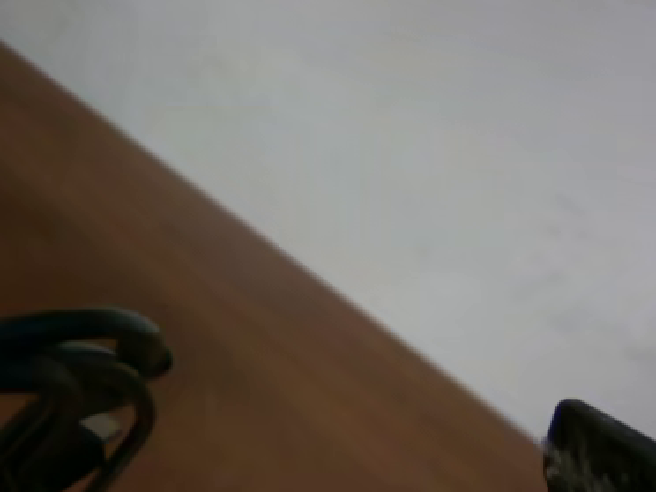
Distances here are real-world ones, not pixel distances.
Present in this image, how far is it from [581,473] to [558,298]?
0.44 meters

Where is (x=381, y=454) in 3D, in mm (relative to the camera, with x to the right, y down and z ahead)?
(42, 168, 475)

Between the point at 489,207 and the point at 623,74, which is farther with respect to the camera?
the point at 489,207

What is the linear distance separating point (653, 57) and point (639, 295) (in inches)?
7.13

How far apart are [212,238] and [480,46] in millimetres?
309

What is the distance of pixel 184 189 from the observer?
623 mm

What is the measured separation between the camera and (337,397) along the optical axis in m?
0.50

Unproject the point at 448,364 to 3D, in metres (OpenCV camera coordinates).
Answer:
(0.116, 0.115, 0.576)

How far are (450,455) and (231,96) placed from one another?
15.46 inches

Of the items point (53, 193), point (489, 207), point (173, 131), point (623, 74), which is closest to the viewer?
point (623, 74)

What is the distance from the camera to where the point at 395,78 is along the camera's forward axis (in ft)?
1.61

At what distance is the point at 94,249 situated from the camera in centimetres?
50.5

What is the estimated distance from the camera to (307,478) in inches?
16.91

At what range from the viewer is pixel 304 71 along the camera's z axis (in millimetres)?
526

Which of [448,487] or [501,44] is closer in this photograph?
[501,44]

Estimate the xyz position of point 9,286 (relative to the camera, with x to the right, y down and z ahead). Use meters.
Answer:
(-0.255, 0.033, 0.437)

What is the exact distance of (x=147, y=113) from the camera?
63.1 cm

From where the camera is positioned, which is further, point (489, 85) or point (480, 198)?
point (480, 198)

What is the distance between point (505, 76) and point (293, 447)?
32.9 centimetres

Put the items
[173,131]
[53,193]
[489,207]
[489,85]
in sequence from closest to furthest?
1. [489,85]
2. [489,207]
3. [53,193]
4. [173,131]

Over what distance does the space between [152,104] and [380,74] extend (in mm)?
274

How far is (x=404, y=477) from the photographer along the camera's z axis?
46.9cm

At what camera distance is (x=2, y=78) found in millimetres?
637
